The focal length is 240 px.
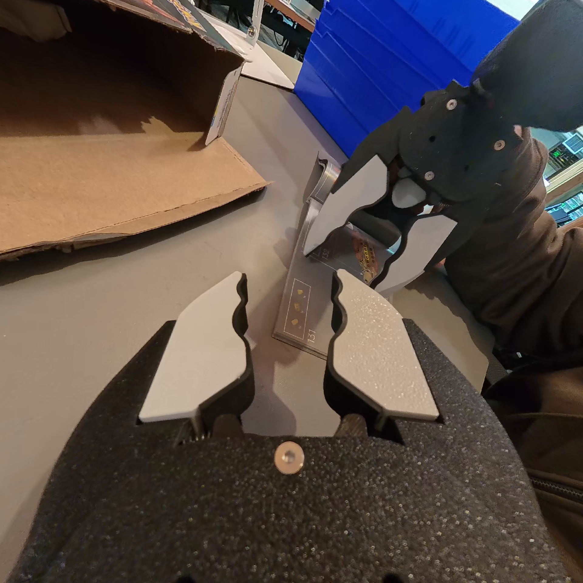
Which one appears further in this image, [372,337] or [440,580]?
[372,337]

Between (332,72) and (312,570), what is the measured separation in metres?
0.56

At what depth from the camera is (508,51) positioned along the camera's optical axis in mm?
91

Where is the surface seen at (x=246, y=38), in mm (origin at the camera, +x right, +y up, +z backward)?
(-85, 479, -463)

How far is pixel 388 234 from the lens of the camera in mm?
303

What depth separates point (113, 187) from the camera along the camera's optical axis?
171 mm

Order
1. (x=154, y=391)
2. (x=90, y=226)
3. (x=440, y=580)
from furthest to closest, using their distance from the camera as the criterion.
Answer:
1. (x=90, y=226)
2. (x=154, y=391)
3. (x=440, y=580)

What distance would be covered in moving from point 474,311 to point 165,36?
516mm

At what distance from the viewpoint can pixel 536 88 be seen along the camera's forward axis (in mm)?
92

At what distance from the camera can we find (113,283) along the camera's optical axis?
0.14 meters

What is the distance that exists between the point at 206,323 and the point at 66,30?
0.29 meters

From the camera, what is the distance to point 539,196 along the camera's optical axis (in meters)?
0.25

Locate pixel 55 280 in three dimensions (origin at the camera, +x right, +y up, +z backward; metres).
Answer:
(-0.124, 0.006, -0.128)

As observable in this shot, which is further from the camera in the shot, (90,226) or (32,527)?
(90,226)

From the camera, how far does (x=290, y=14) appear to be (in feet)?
4.74

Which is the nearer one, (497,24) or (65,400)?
(65,400)

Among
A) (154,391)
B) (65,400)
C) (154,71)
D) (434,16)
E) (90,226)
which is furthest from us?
(434,16)

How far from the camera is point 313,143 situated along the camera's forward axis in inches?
15.91

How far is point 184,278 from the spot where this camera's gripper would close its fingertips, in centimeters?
7.5

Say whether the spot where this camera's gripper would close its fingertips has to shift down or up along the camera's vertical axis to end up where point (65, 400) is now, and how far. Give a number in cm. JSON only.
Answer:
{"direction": "down", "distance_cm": 5.8}

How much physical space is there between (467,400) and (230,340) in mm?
71

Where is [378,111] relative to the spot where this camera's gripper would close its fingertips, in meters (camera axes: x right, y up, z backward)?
(0.139, 0.274, -0.242)

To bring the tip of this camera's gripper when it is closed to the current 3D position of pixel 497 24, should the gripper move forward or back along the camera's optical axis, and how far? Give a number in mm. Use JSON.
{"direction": "forward", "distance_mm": 133}

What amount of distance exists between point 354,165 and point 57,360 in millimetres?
213

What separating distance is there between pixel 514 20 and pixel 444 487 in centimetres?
45.4

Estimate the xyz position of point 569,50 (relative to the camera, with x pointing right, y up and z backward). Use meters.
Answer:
(0.093, 0.081, -0.082)

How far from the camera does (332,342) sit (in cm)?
8.3
